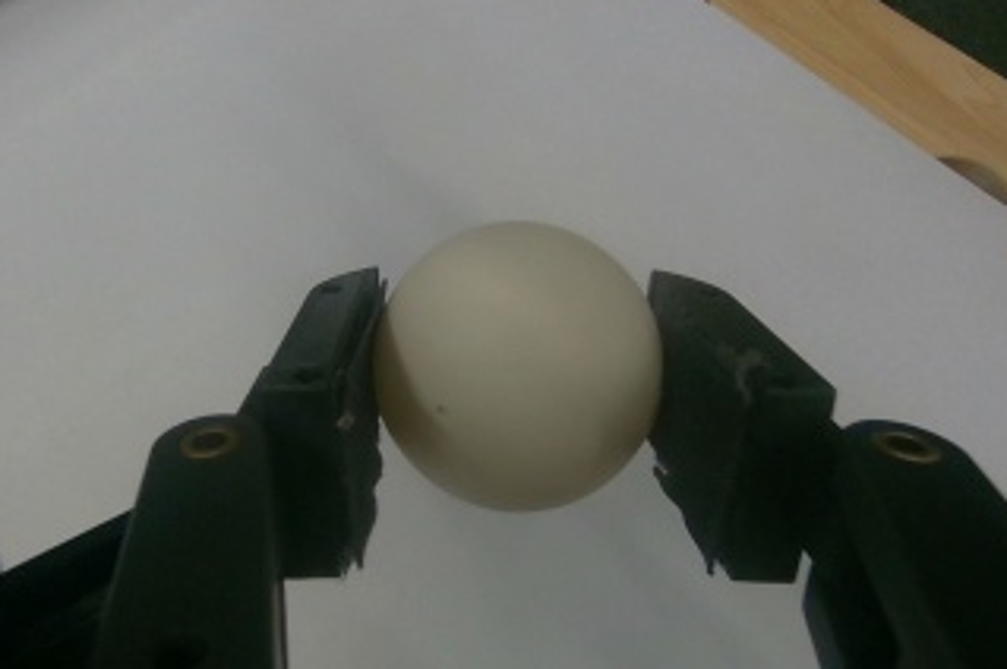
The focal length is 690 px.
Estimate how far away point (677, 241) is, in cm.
28.0
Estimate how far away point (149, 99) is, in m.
0.290
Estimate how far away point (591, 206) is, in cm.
28.3
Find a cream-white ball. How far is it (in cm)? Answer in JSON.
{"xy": [519, 364], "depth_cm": 8.4}
